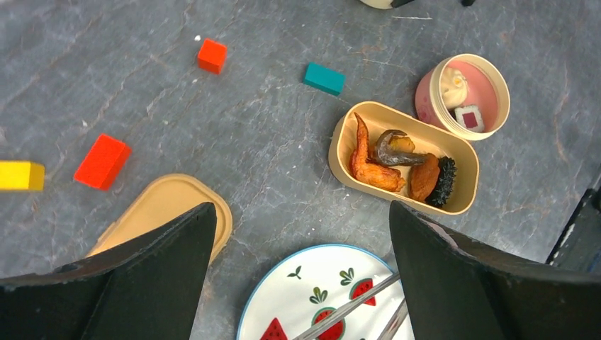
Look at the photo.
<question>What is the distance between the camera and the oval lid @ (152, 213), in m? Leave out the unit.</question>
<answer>0.316</answer>
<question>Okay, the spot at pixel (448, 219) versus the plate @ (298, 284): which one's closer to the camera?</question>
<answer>plate @ (298, 284)</answer>
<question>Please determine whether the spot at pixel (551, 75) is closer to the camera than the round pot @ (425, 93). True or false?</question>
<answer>False.</answer>
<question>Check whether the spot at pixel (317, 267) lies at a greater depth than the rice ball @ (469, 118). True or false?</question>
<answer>False.</answer>
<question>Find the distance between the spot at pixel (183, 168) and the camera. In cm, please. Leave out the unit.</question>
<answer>33.9</answer>
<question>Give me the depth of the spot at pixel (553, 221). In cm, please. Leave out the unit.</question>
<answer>45.8</answer>
